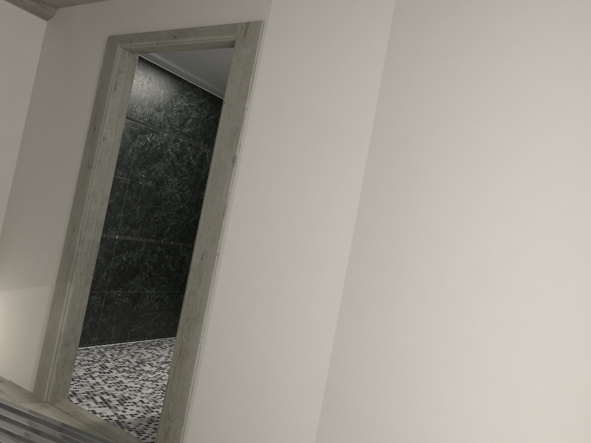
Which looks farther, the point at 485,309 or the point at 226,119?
the point at 226,119

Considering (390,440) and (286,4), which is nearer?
(390,440)

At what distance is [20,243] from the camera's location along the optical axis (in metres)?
4.42

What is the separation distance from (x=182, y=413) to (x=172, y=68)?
147 inches

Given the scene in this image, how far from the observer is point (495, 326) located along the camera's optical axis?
216 centimetres

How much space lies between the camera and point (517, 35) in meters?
2.27

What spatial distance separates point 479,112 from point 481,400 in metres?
1.24

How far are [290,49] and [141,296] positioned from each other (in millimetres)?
3756

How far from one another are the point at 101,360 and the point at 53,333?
1249 millimetres

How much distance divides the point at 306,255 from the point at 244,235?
0.40 m

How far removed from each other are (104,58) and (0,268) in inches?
71.6

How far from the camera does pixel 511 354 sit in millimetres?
2098

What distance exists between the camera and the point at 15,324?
429 cm

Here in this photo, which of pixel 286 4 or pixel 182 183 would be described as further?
pixel 182 183

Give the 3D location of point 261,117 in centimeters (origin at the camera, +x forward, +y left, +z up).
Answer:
(303, 18, 57)

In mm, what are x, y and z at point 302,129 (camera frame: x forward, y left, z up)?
(2894, -40, 482)

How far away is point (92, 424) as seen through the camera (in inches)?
141

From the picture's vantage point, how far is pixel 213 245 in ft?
10.1

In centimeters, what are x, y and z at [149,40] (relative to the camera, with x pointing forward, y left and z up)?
(374, 94, 118)

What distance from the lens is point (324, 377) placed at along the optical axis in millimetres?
2663

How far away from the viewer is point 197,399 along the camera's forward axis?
9.90ft

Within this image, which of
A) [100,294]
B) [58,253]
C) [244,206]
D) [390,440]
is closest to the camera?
[390,440]

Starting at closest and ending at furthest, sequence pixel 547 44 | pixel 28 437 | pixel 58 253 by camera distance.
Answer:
1. pixel 28 437
2. pixel 547 44
3. pixel 58 253
